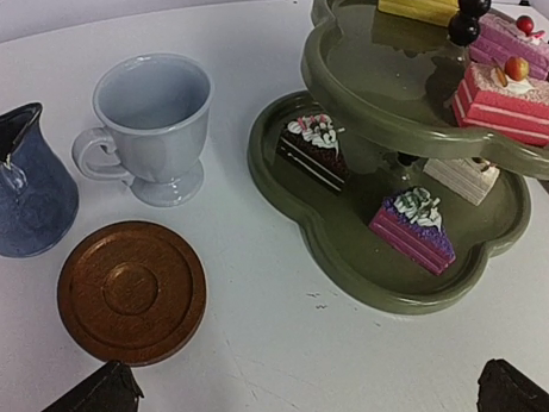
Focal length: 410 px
Suppose the dark-blue cup seen at (6,187) gets bumped rightward in the photo. Does that move it toward the centre?
Yes.
To shove the brown saucer seen at (131,291) toward the middle of the image, which side of it do you press on, right or left?
Left.
To get the dark-blue cup seen at (6,187) out of the picture by the shortest sideways route, do I slide it left or right?
Left.
